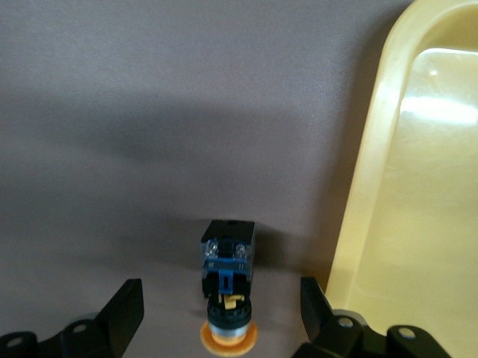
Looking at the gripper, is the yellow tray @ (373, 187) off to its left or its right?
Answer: Right
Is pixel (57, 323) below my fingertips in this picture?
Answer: Yes
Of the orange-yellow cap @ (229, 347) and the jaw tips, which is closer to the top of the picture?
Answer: The jaw tips
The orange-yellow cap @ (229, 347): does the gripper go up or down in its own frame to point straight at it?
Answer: Down
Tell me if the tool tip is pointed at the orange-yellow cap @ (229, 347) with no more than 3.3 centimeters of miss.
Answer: No
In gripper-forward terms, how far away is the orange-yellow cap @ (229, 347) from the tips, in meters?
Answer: ~0.013 meters
